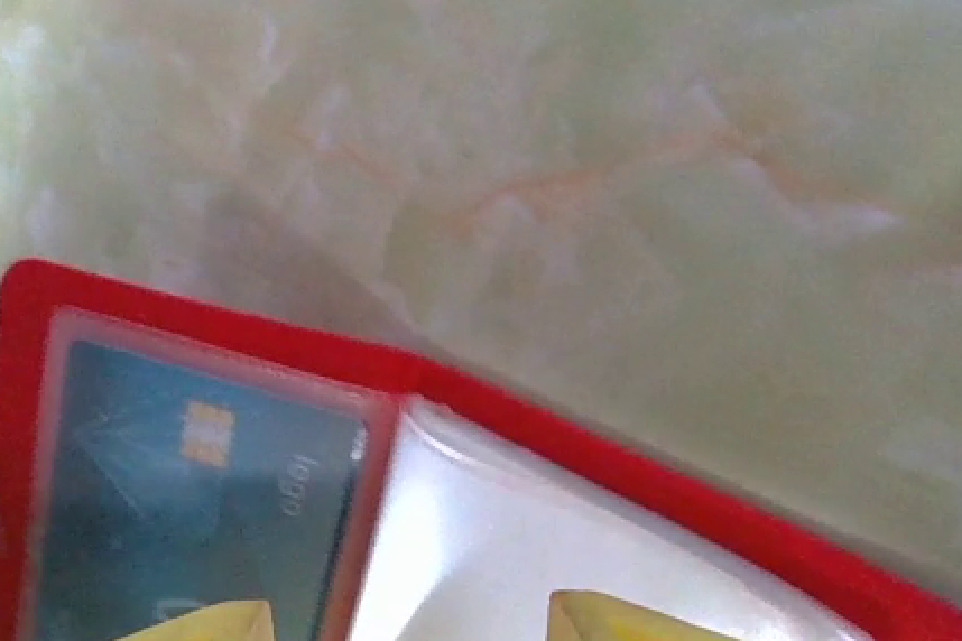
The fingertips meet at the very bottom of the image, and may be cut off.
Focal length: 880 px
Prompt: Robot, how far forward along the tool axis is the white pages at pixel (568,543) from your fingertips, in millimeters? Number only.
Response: 34

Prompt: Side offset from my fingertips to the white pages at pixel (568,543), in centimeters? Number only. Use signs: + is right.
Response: +2.4

